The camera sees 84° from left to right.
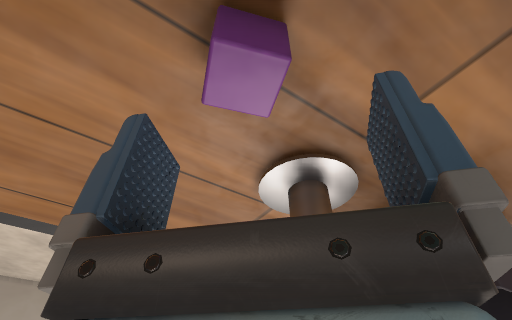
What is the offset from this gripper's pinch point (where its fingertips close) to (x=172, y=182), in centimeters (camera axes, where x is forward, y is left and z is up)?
(0.8, 4.3, -2.6)

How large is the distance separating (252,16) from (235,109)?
49 mm

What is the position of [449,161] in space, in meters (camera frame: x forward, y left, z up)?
(0.076, -0.052, 0.000)

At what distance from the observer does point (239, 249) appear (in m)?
0.07

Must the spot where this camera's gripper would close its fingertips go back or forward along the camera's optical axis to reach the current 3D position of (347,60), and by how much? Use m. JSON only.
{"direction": "forward", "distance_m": 0.041}

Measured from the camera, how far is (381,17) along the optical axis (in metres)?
0.15

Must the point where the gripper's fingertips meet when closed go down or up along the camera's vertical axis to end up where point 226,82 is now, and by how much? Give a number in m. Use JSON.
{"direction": "up", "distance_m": 0.023}

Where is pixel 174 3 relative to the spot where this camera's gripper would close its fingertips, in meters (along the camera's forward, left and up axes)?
(0.017, 0.045, 0.066)

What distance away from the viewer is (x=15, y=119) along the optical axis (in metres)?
0.21

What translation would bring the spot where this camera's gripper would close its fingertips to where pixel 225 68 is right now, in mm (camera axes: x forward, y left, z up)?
(3, 17, 28)

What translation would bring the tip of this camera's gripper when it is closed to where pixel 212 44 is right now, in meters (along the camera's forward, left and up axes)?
(-0.005, 0.022, 0.036)

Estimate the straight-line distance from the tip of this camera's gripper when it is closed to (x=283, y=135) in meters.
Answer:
0.09

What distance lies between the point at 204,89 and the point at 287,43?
0.05 m

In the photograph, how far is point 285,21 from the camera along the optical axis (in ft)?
0.51

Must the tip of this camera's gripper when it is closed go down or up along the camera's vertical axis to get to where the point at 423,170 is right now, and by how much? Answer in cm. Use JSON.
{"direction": "down", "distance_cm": 1.8}

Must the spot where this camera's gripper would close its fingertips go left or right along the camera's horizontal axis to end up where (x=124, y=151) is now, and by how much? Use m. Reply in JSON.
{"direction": "left", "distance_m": 0.053}

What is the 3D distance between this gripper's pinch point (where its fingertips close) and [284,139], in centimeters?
9.4

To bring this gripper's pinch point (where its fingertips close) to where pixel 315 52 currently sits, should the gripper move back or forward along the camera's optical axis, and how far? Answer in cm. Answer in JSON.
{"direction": "forward", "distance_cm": 3.7}

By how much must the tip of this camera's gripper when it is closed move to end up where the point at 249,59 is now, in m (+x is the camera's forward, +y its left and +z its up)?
(0.000, 0.006, 0.031)

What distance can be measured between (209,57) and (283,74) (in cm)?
3.6
